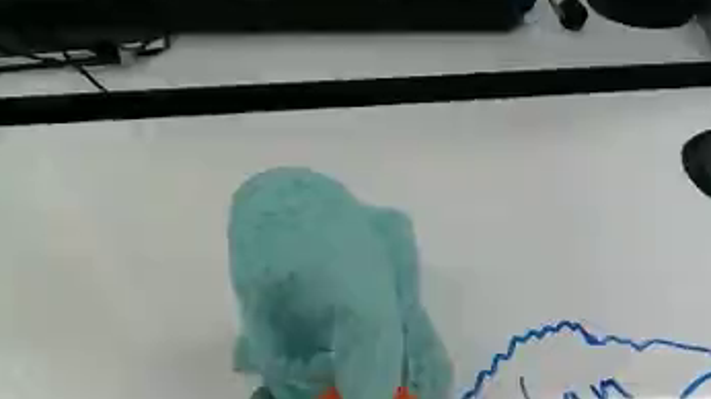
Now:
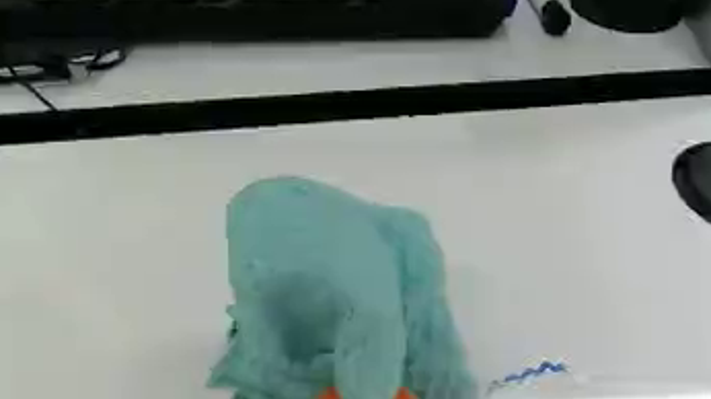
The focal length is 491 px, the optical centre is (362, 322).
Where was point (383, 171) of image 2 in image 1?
[411, 151]
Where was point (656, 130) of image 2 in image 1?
[666, 118]
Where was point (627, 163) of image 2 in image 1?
[640, 147]
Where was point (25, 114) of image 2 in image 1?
[78, 95]
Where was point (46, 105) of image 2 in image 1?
[97, 87]
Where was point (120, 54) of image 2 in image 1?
[165, 41]
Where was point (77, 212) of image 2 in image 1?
[130, 184]
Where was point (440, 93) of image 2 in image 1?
[464, 81]
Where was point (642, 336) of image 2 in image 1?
[652, 299]
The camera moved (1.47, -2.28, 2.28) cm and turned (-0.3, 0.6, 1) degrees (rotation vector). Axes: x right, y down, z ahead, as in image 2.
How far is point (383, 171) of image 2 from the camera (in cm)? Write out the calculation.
Match in image 1: (411, 151)
Lens distortion: small
Corrected for the turn = (411, 151) rotated by (0.3, -0.6, -1) degrees = (403, 147)
Shift in y = 147 − 171 = -24 px
Pixels from centre = 147 − 322 = -175 px
Depth = (focal length × move down − pixels from centre × move ahead) ÷ shift = (491 × (-2.28) − (-175) × 2.28) ÷ (-24) = (-1119.48 − (-399)) ÷ (-24) = -720.48 ÷ (-24) = 30.0 cm
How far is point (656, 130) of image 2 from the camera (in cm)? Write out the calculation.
Match in image 1: (666, 118)
Lens distortion: small
Corrected for the turn = (666, 118) rotated by (0.3, -0.6, -1) degrees = (656, 111)
Shift in y = 111 − 130 = -19 px
Pixels from centre = 111 − 322 = -211 px
Depth = (focal length × move down − pixels from centre × move ahead) ÷ shift = (491 × (-2.28) − (-211) × 2.28) ÷ (-19) = (-1119.48 − (-481.08)) ÷ (-19) = -638.4 ÷ (-19) = 33.6 cm
